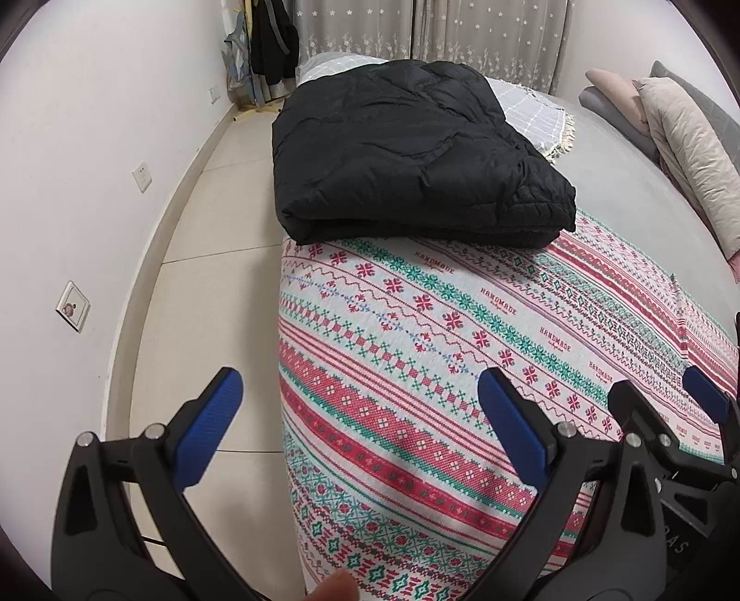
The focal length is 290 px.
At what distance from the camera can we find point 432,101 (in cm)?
23.3

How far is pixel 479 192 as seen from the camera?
19.5cm

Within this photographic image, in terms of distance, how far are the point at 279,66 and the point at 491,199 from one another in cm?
188.9

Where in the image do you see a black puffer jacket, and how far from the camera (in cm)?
[412,153], 20.0 cm

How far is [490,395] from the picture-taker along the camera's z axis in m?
0.094

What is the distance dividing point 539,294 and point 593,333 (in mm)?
74

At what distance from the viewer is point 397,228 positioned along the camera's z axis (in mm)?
246

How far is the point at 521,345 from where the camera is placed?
0.684 feet

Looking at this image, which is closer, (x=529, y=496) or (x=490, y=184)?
(x=529, y=496)

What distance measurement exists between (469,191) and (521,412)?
17.2 cm

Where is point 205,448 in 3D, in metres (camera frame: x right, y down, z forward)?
(-0.048, 0.046, 0.070)

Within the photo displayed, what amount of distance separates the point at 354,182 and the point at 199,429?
0.610 ft

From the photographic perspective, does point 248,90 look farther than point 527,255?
Yes

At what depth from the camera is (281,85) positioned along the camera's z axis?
1459 millimetres

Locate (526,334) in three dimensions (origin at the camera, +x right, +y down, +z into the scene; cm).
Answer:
(14.0, 2.9, 21.3)

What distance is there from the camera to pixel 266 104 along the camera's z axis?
1.528 metres

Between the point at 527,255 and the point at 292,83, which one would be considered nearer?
the point at 527,255

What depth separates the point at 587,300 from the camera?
230 mm
